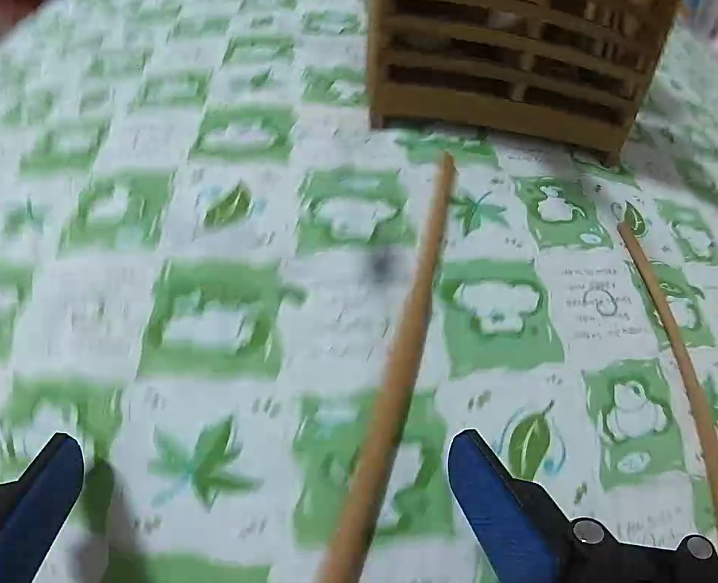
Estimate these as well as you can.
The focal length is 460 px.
Prompt: Depth to the slatted wooden utensil holder near (x=519, y=35), please. I need it in m.
Response: 0.171

Prompt: Find the depth of the point at (x=508, y=498). I need it in m.
Response: 0.086

Prompt: Please report the distance between the lens and the point at (x=141, y=99). I need it in m.
Response: 0.211

Prompt: Could you work out the distance between the slatted wooden utensil holder near (x=519, y=35) and the point at (x=58, y=219)? I need it in m.
Response: 0.213

Prompt: Estimate how far from the lens the point at (x=642, y=446) is. I need it in m.
Response: 0.129

Prompt: Taking the point at (x=58, y=219) as the closer one, how much farther is the point at (x=516, y=174)? I need it in m.
Response: 0.045

Prompt: Check: the point at (x=435, y=535) nearer than 0.2 m to camera?
Response: yes

Prompt: How far would I have to move to get from the point at (x=508, y=498) to the point at (x=141, y=99) in a straight line? I need it in m.
Response: 0.242

